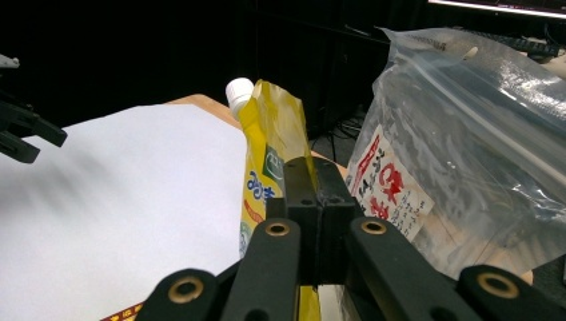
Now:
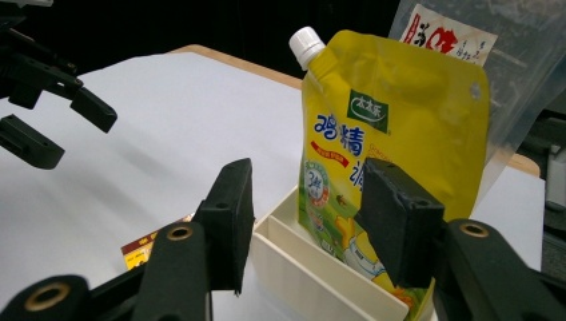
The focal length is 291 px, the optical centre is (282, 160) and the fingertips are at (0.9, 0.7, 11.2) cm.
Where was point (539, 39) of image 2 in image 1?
[467, 226]
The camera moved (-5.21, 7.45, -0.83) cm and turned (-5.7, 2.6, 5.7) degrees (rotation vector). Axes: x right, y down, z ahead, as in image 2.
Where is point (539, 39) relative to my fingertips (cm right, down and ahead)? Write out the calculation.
Match in image 1: (467, 226)
Lens distortion: small
With the camera's turn undone = (467, 226) rotated by (5.7, -2.6, -5.7) degrees = (451, 178)
Shift in y = 178 − 39 = 139 px
Pixels from centre = 178 − 160 = 18 px
Depth = (focal length × move down − pixels from centre × move ahead) / shift = (291 × 7.45 − 18 × (-0.83)) / 139 = (2167.95 − (-14.94)) / 139 = 2182.89 / 139 = 15.7 cm
Right of the camera ≈ 14.0 cm
Down from the camera ≈ -6.6 cm
From the fingertips = (right, down, depth) − fingertips = (14.0, -6.6, 15.7) − (0.9, 0.7, 11.2) = (13.1, -7.3, 4.5) cm
Would the fingertips close on that exact spot? no
